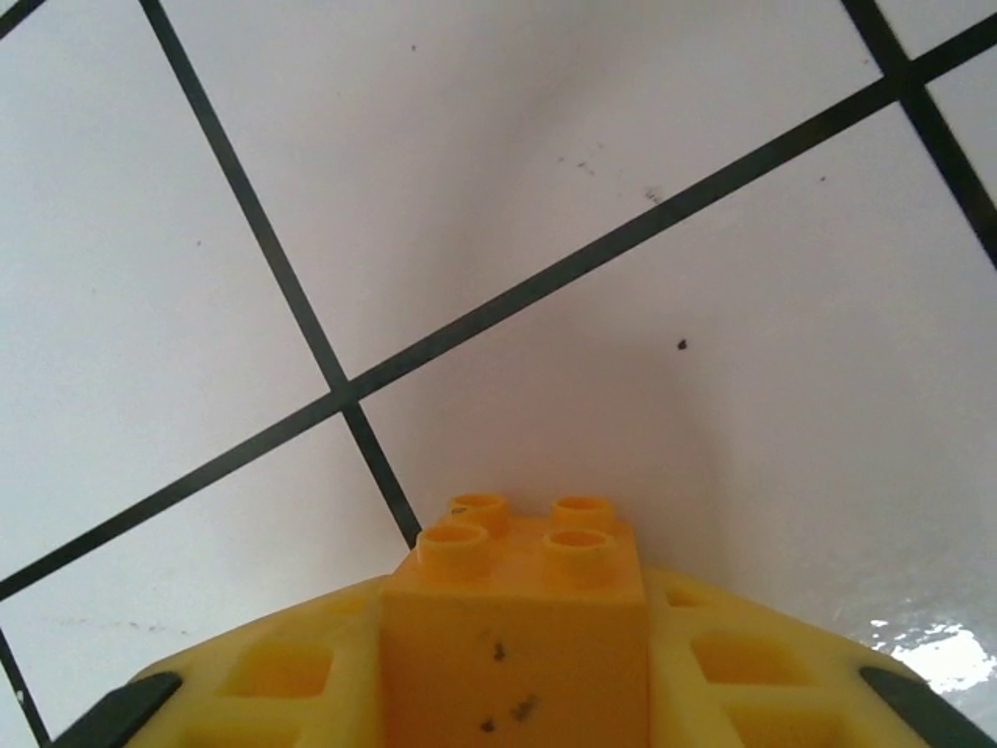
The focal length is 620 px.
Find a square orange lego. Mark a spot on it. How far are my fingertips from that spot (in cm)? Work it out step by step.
Where the fingertips would meet: pixel (511, 607), depth ~ 9.3 cm
Square orange lego: pixel (514, 622), depth ~ 6.7 cm
Ahead = object depth - fingertip depth = 6.7 - 9.3 = -2.6 cm
Right of the fingertips ~ 0.0 cm
Down from the fingertips ~ -0.8 cm
Distance = sqrt(ahead**2 + right**2 + down**2) = sqrt((-2.6)**2 + 0.0**2 + (-0.8)**2) = 2.7 cm
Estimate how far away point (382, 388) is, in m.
0.11
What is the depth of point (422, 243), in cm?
10.5
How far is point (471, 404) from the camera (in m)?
0.10
